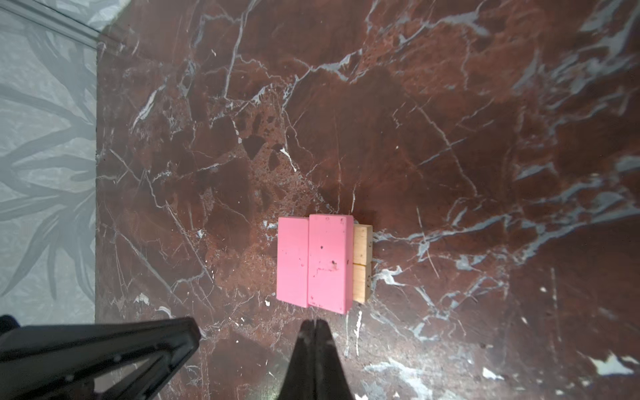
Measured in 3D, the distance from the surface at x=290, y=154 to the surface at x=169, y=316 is 0.28 m.
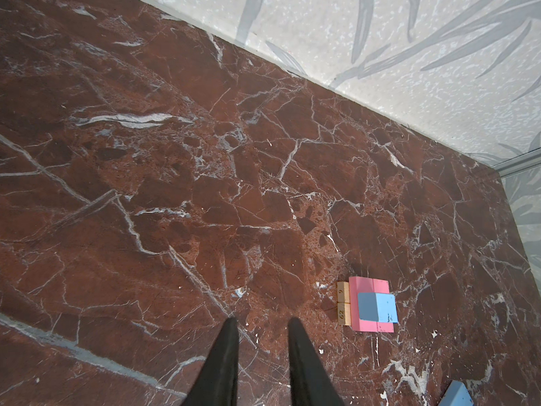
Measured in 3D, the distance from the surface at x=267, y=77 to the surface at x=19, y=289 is 0.39 m.
